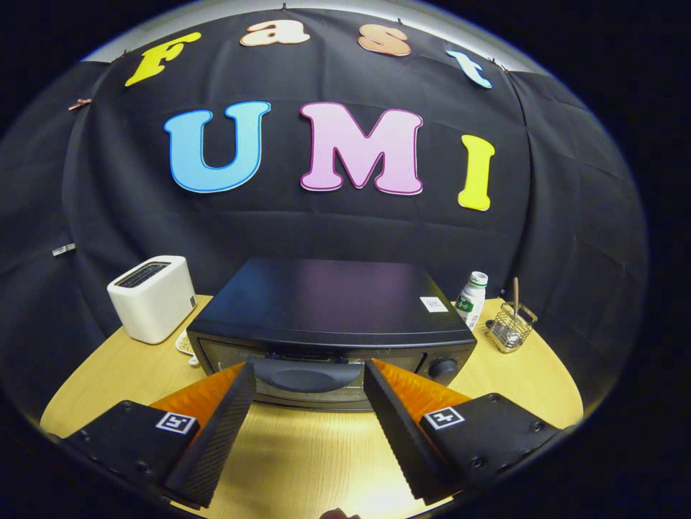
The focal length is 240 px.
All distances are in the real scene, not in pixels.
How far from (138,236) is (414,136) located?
0.942 meters

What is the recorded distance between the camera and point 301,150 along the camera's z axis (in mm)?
585

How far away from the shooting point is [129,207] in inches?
19.19

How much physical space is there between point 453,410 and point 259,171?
2.253 feet

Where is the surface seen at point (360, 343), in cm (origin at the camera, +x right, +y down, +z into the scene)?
(1.6, 9.0, 21.0)

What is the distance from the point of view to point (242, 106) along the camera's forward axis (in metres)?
0.487

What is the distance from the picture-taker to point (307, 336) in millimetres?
212

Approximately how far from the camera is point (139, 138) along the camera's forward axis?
408mm

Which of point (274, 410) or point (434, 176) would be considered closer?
point (274, 410)

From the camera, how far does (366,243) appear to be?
72.5cm

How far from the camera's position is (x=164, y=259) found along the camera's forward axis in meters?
0.436

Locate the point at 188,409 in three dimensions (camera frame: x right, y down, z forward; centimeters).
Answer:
(-6.8, 7.9, 6.8)

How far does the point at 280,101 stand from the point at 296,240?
1.602 ft

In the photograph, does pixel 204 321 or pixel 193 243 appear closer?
pixel 204 321

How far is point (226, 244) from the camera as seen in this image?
0.652 meters

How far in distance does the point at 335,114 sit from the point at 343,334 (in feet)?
2.105

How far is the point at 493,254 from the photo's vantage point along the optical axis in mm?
826

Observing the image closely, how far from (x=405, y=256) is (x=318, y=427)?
24.72 inches

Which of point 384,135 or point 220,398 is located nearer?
point 220,398

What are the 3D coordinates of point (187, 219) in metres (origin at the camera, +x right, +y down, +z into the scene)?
(-0.476, -0.148, 0.596)

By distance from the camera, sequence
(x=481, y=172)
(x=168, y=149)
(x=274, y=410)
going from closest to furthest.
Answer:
(x=274, y=410) → (x=168, y=149) → (x=481, y=172)

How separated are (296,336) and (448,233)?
70.5 cm

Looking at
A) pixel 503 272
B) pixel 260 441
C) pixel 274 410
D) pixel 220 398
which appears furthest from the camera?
pixel 503 272
